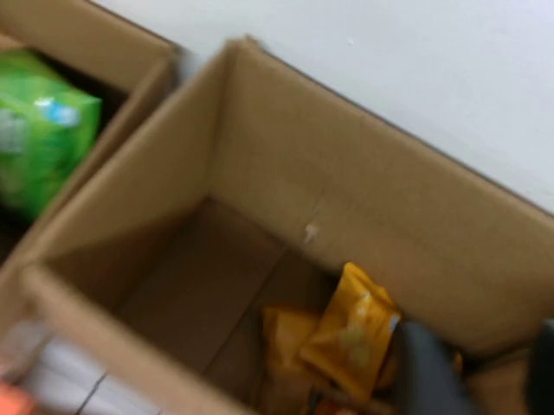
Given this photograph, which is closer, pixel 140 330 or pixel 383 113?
pixel 383 113

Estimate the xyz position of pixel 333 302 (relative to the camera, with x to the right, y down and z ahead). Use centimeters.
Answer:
(4.6, 6.6, 41.7)

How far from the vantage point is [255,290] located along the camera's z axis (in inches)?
17.10

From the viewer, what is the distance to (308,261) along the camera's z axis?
17.76 inches

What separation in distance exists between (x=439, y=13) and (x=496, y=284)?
188 millimetres

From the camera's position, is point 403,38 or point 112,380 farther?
point 112,380

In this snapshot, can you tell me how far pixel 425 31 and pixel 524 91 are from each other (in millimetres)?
61

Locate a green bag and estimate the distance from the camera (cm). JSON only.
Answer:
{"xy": [39, 139], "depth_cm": 33.4}

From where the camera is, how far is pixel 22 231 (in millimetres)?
409

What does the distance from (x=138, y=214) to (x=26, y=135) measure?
0.300ft

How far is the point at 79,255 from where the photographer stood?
26.8 cm

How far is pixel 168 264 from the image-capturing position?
0.427 metres

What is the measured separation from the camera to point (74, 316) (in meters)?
0.228

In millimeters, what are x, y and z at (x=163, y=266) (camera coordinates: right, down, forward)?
(-91, 38, 426)

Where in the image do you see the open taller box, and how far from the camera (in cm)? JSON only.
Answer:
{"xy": [260, 165], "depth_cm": 38.0}

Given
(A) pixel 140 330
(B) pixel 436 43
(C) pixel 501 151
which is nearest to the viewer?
(B) pixel 436 43

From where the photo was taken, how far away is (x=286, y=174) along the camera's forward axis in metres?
0.374

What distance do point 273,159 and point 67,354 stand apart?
20.7 cm

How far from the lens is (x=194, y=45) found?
1.126 ft
